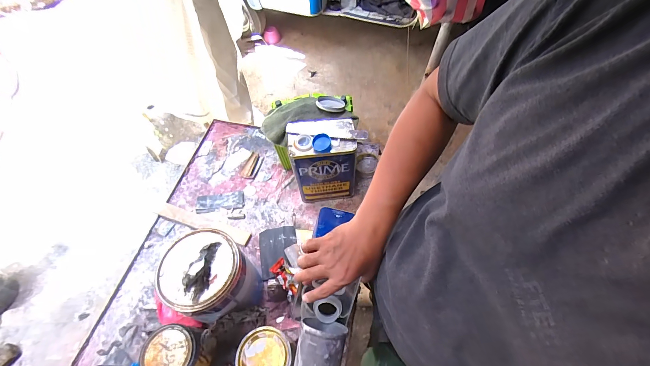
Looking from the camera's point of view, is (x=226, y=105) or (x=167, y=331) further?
(x=226, y=105)

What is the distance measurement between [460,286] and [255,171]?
2.488 ft

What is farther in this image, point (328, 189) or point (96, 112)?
point (96, 112)

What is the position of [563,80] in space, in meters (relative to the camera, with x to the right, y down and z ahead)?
(0.171, -0.073, 0.202)

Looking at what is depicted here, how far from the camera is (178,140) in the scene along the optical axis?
1971 millimetres

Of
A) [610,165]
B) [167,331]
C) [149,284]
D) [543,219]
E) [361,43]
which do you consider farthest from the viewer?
[361,43]

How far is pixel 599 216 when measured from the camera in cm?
18.2

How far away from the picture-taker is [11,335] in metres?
1.329

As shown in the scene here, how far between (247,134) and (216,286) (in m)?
0.615

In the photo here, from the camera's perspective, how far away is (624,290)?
17.3cm

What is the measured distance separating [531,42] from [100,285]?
1.933 metres

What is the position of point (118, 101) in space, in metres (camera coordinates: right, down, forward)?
(-1.194, -0.469, 1.628)

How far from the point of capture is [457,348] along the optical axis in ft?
0.993

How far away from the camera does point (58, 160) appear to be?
5.436 ft

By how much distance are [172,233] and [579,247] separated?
89.6 centimetres

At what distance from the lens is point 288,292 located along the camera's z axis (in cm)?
71.8

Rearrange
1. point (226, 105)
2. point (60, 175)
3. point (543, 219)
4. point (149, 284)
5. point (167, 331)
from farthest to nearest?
point (60, 175) → point (226, 105) → point (149, 284) → point (167, 331) → point (543, 219)

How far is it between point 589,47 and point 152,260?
94.0cm

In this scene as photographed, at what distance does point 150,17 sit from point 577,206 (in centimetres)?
133.2

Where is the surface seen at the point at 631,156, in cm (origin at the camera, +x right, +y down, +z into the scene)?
(18.2, -1.5, 16.7)

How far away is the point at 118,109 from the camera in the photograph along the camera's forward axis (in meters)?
1.688

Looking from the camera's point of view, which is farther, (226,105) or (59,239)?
(59,239)

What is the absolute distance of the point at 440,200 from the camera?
34.8 centimetres
